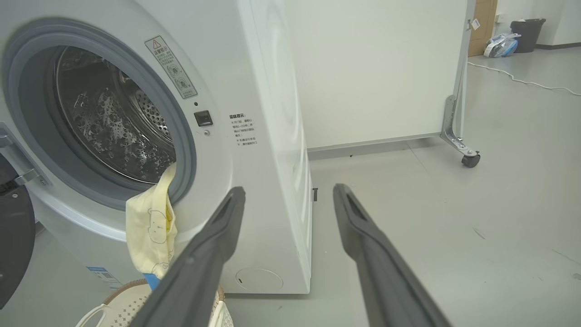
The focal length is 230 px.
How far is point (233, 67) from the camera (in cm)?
26.6
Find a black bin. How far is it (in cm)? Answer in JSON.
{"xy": [526, 29], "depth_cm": 183.0}
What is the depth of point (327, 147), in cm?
99.7
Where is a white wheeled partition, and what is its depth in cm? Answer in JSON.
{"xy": [386, 68], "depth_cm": 81.8}
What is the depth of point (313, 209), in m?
0.799
